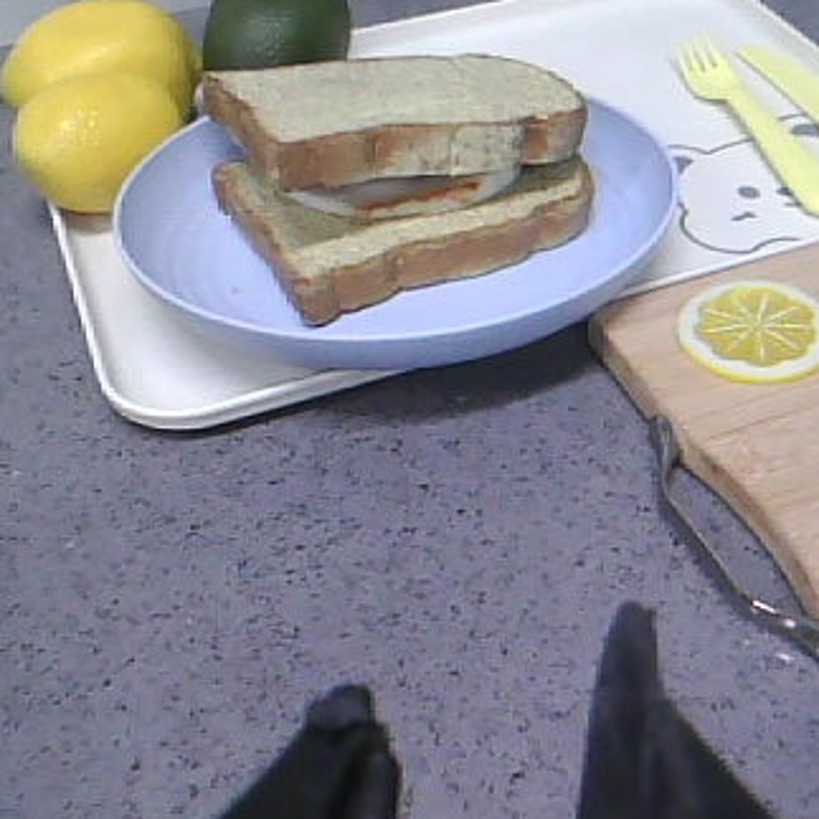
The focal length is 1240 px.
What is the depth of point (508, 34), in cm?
67.2
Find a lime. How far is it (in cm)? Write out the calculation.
Location: (280, 11)
Endpoints: (208, 14), (348, 7)
Apparent size = √((348 − 208)² + (14 − 7)²) = 140 px
Physical size ≈ 6.5 cm
Distance from the camera = focal length × physical size / apparent size = 1240 × 6.5 / 140 = 57.6 cm
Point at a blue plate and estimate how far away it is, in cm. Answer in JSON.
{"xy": [183, 247], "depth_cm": 51.2}
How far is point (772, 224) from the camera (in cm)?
53.6
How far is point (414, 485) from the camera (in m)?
0.433
